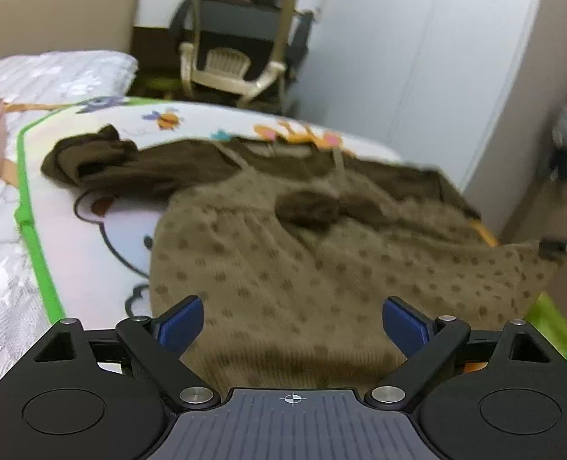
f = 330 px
Estimate the distance from the camera to the point at <363, 51>. Answer: 116.2 centimeters
Depth of the point at <150, 284> from the viewer? Answer: 22.5 centimeters
Need depth of the point at <132, 20> from the camera. Answer: 105.4 centimeters
